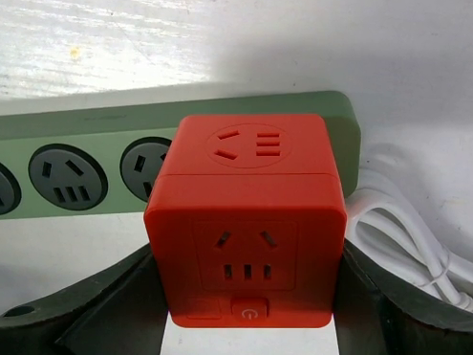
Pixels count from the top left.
If you slide a sheet of paper down over the printed photo from its top edge, which of the strip or the red cube seen at (247, 222) gets hidden first?
Options: the red cube | the strip
-> the strip
Sweeping a ruler's edge top-to-bottom across the picture, which object does it meet first, the red cube seen at (247, 222) or the strip?
Options: the red cube | the strip
-> the strip
Imagine arms parked at each side of the frame. Which arm, left or right, would need to stretch more to reach the strip?
Options: right | left
-> right
Which way would a fan aimed from the red cube seen at (247, 222) at the strip push the air, right or left as seen by the camera?
Options: left | right
-> left
